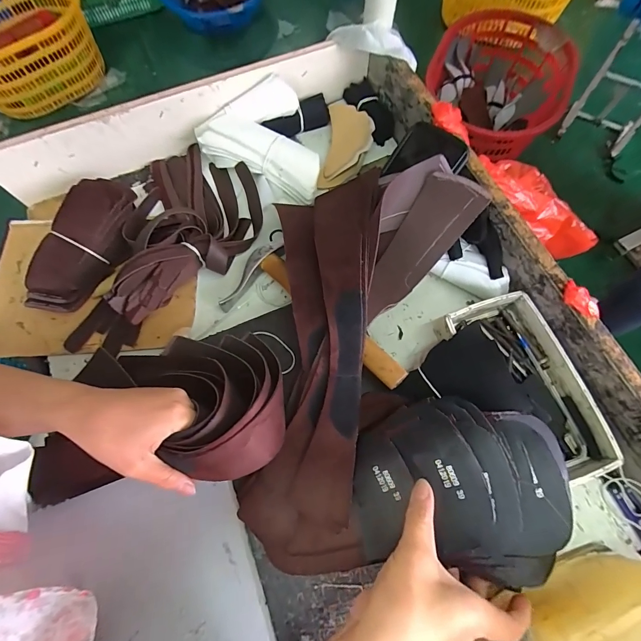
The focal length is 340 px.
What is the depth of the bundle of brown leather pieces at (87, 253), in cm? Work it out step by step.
Opposite edges: (119, 181), (47, 310)
Real span ≈ 18.7 cm
Span in the image = √((119 − 47)² + (310 − 181)²) = 148 px
Depth = focal length × real span / span in the image = 340 × 18.7 / 148 = 43.0 cm
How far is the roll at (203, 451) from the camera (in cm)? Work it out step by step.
Opposite edges: (34, 454), (286, 417)
Real span ≈ 24.0 cm
Span in the image = √((286 − 34)² + (454 − 417)²) = 255 px
Depth = focal length × real span / span in the image = 340 × 24.0 / 255 = 32.0 cm
